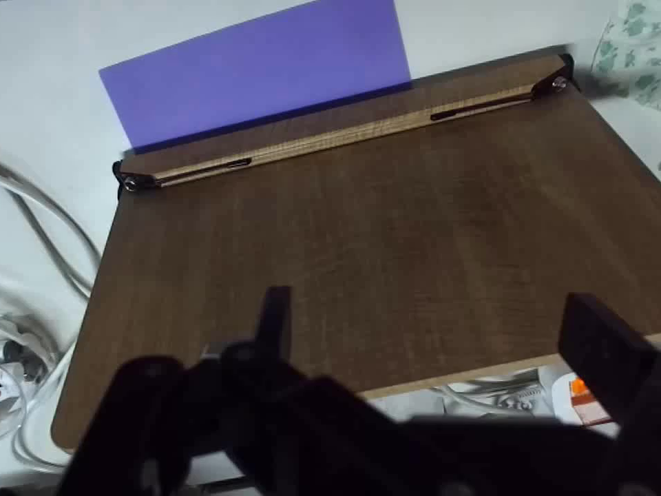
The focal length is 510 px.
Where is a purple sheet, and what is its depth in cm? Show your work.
Pixel: (315, 54)
Edge pixels: (113, 104), (399, 31)
Apparent span = √((399 - 113)² + (104 - 31)²) = 295 px
Actual span ≈ 26.1 cm
Depth = focal length · actual span / apparent span = 510 · 26.1 / 295 = 45.1 cm
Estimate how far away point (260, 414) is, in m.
0.100
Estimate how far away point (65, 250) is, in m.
0.511
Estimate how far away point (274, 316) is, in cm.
13.6
